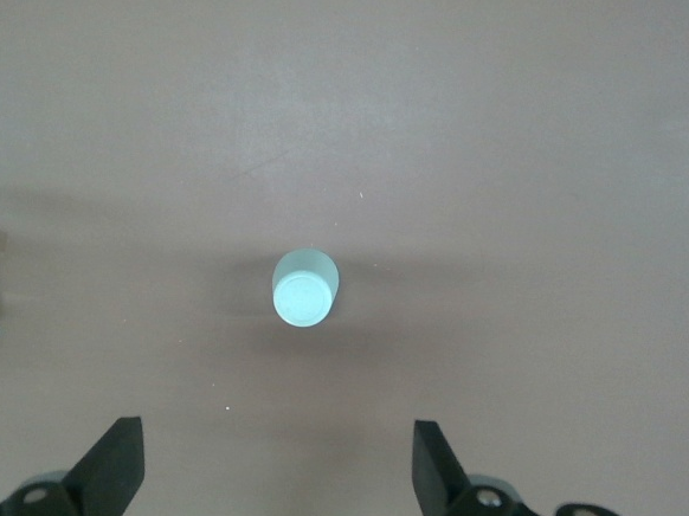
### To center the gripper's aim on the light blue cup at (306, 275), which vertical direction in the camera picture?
up

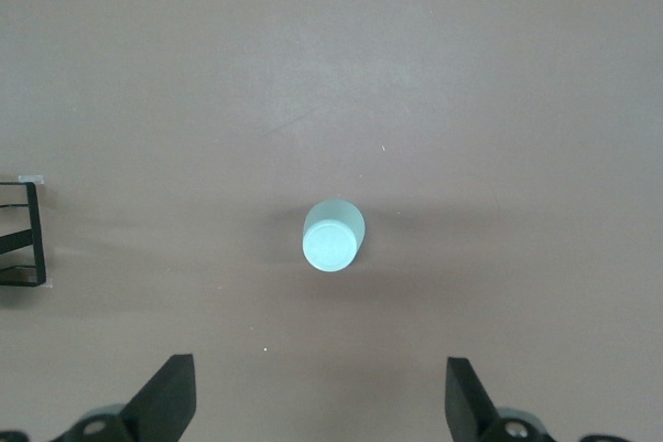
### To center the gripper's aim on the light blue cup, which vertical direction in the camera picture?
up

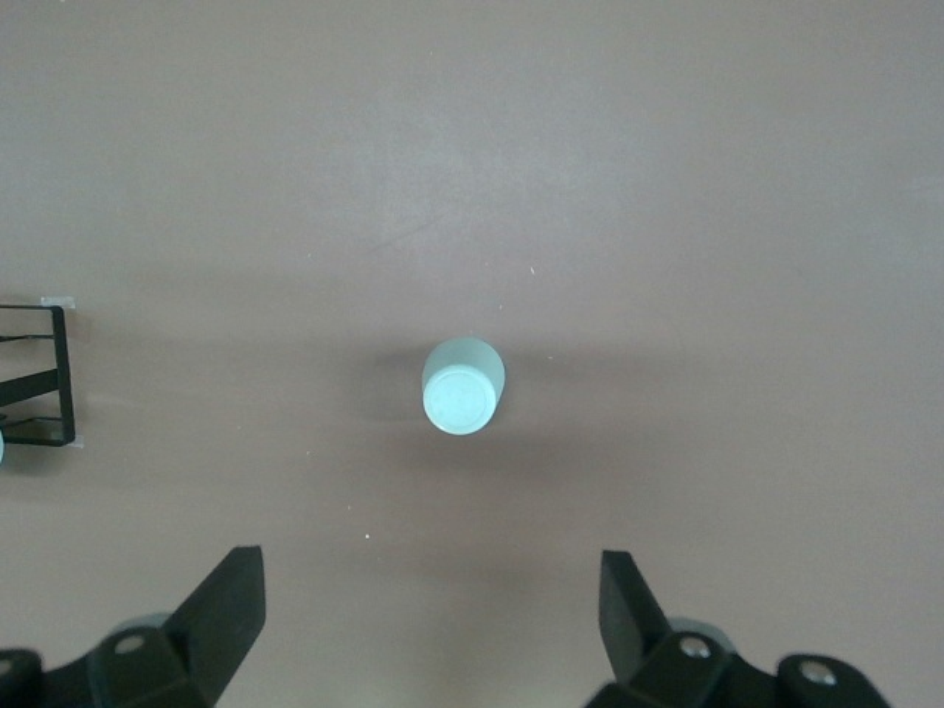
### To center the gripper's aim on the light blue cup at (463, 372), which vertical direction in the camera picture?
up

